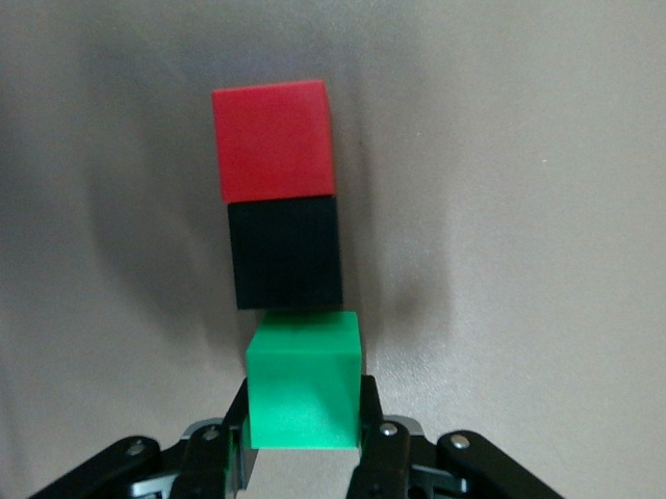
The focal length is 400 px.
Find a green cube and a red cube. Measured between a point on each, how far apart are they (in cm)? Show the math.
Green cube: at (305, 379), depth ≈ 12.4 cm
Red cube: at (275, 139), depth ≈ 12.2 cm
Offset across the image ≈ 7.4 cm
Depth offset = 12.4 - 12.2 = 0.2 cm
Straight-line distance = √(offset across the image² + depth offset²) = √(7.4² + 0.2²) = 7.4 cm
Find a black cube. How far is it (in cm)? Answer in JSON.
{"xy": [285, 254], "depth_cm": 12.7}
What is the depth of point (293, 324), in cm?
14.2
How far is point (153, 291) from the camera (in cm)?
16.8
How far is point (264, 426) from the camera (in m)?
0.126
